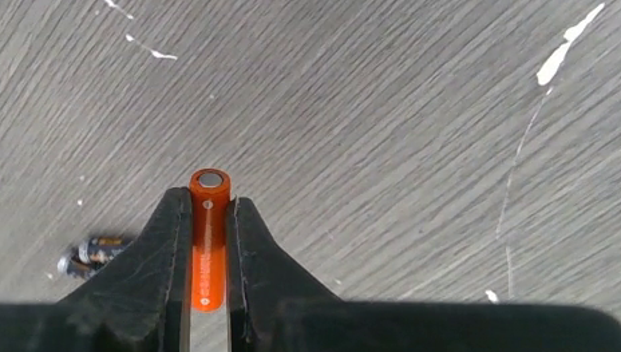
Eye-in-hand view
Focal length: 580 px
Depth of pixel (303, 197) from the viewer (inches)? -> ~8.5in
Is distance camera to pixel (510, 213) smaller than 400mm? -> Yes
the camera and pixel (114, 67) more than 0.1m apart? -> Yes
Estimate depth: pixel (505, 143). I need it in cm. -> ~19.5cm
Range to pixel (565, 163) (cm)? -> ~19.4cm
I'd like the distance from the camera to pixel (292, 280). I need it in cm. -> ~9.3cm
